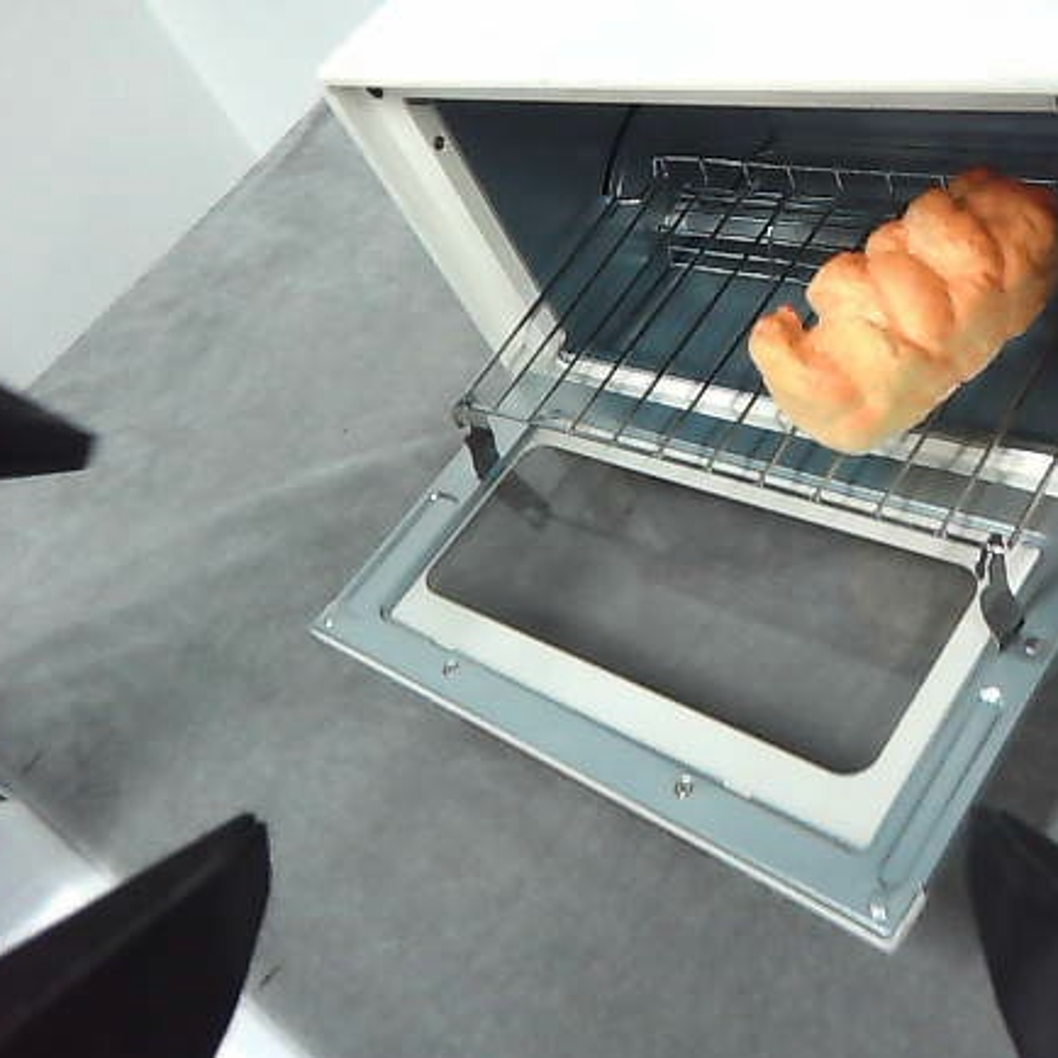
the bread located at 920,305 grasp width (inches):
2.1
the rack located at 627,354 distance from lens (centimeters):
47.2
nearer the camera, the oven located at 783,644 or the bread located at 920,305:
bread
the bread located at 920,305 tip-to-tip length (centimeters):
10.6
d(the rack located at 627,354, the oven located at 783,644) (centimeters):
14.2
